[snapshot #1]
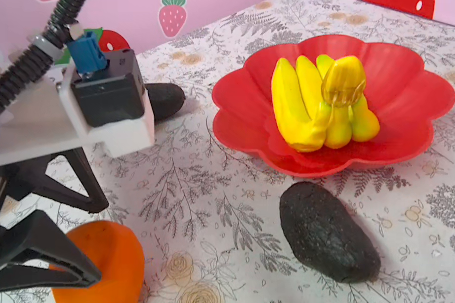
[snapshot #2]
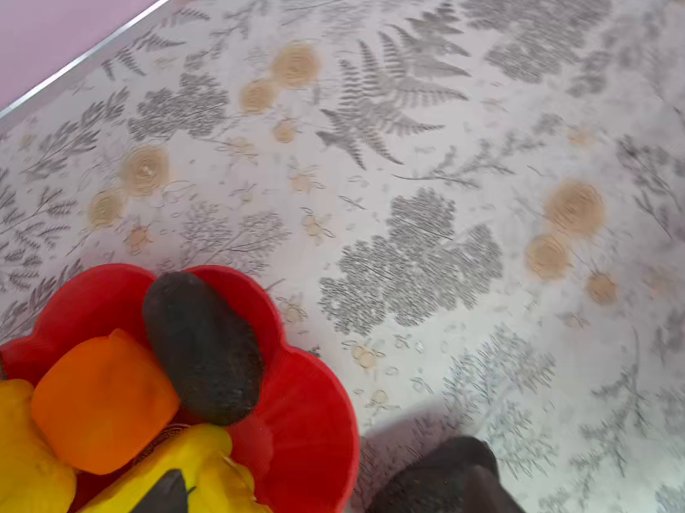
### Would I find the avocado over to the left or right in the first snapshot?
right

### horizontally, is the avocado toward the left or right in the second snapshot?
left

